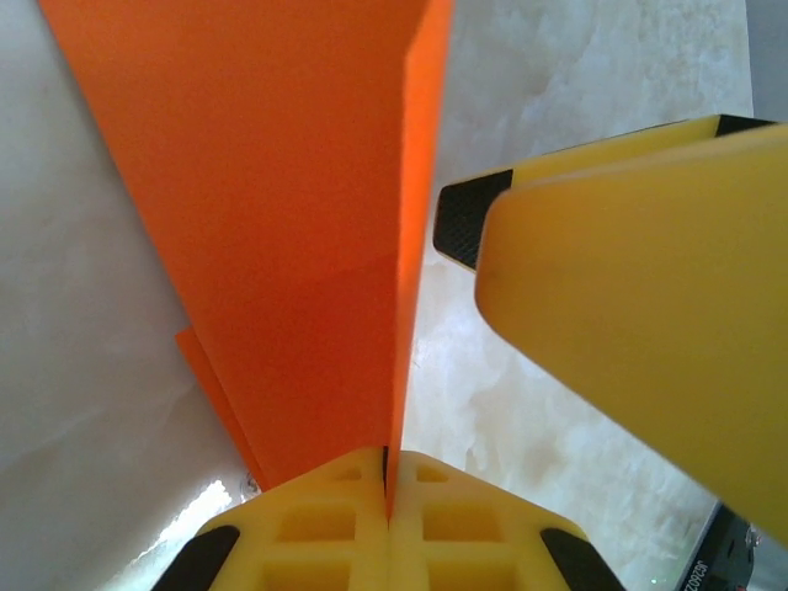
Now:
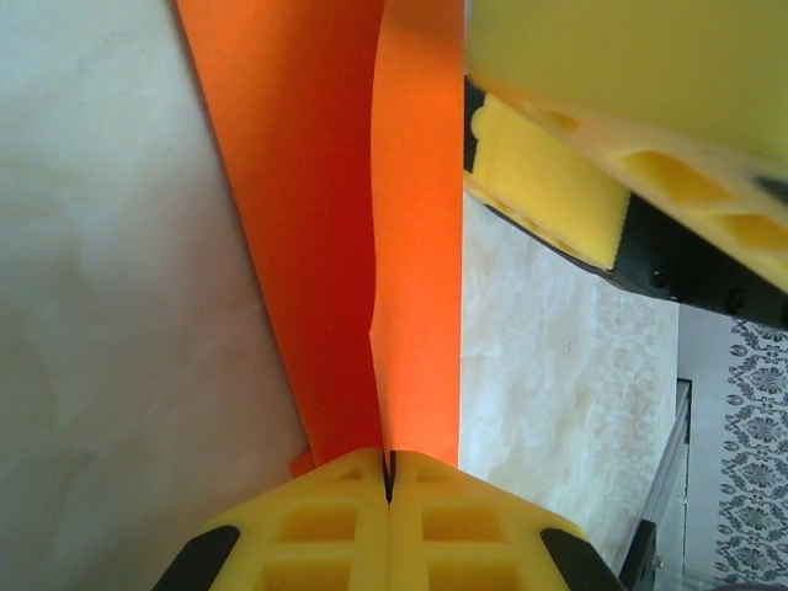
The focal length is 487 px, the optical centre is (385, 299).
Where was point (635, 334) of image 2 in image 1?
hidden
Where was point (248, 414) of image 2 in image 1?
[130, 282]
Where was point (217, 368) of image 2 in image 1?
[89, 233]
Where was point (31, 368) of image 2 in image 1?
out of view
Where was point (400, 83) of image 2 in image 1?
moved
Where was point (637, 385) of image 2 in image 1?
hidden
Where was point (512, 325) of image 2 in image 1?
hidden
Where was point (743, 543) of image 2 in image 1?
out of view
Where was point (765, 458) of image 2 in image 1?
out of view
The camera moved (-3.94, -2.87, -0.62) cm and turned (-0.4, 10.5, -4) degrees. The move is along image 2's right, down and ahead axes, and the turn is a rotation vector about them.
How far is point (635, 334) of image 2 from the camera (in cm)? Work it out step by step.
In image 1: hidden, so can't triangulate
Estimated depth ≈ 31.9 cm
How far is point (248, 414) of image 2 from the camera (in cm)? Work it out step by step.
In image 1: (130, 282)
Lens distortion: small
With the camera's turn undone = (130, 282) rotated by (0.4, -10.5, 4) degrees = (5, 253)
Parallax in x = 5 - 248 = -243 px
Pixels from centre = 5 - 385 = -380 px
Depth = (focal length · move right - pixels from centre · move ahead) / parallax = (487 · (-3.94) - (-380) · (-0.62)) / (-243) = (-1918.78 - 235.6) / (-243) = -2154.38 / (-243) = 8.9 cm
